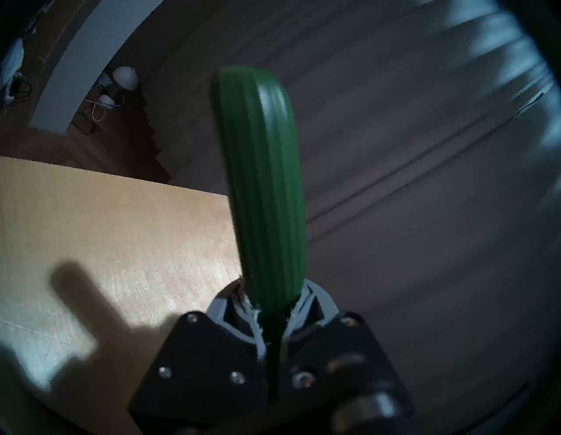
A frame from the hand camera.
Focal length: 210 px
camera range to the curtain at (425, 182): 86.3 centimetres.
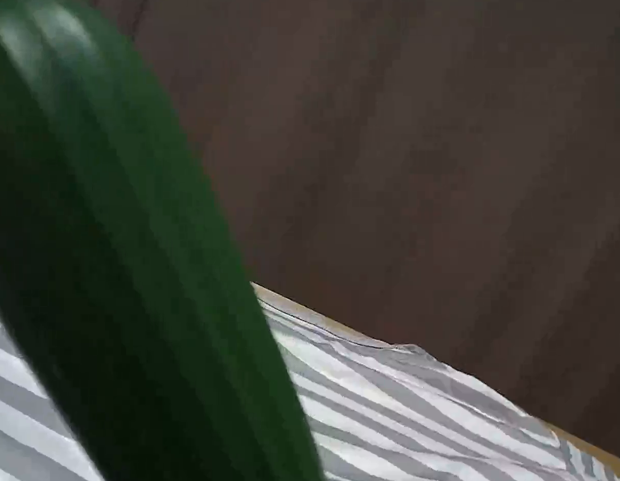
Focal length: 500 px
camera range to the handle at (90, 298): 5.6 centimetres.
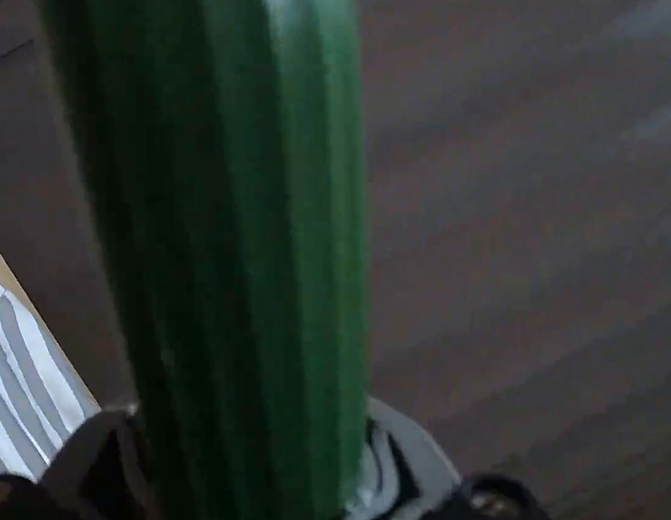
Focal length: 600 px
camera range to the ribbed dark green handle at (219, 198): 5.9 centimetres.
